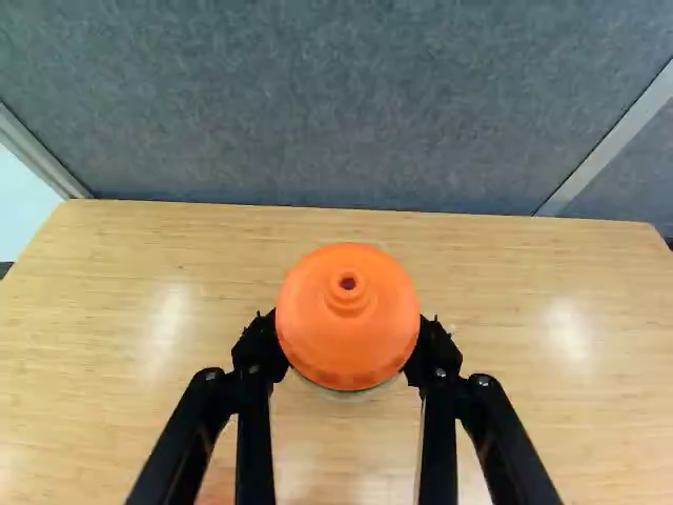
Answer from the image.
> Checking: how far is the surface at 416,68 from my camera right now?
~28.2 cm
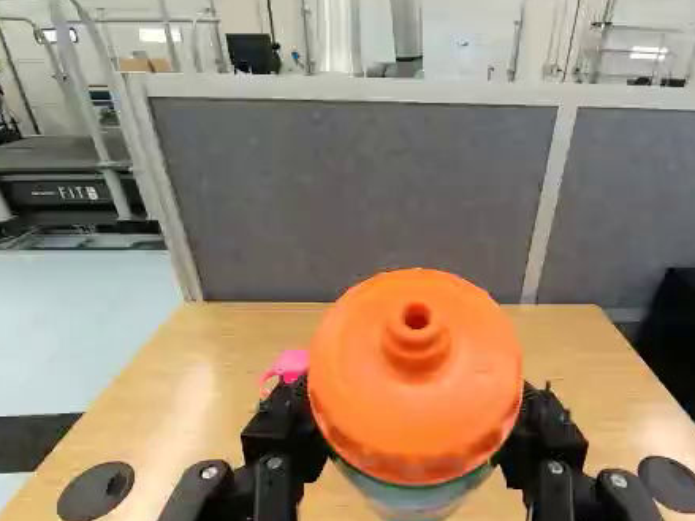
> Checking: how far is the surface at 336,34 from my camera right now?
~136.0 cm
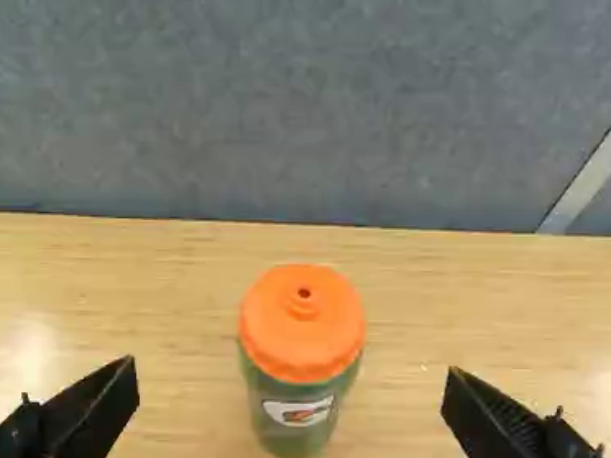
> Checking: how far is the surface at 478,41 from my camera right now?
~40.8 cm
